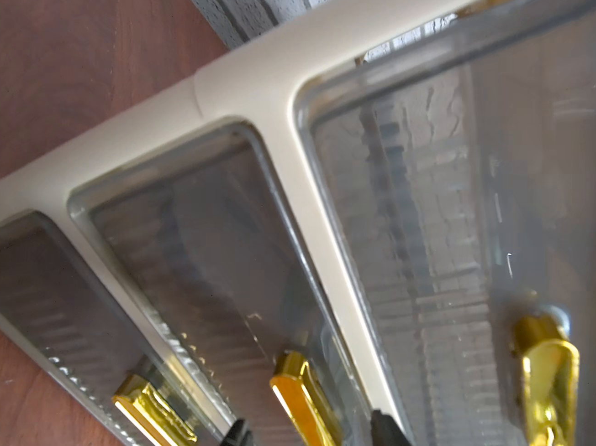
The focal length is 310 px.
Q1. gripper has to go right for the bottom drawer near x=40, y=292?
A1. no

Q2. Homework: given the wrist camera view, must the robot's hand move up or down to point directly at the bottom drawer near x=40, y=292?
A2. up

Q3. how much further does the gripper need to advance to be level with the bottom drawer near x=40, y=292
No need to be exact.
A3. 3 centimeters

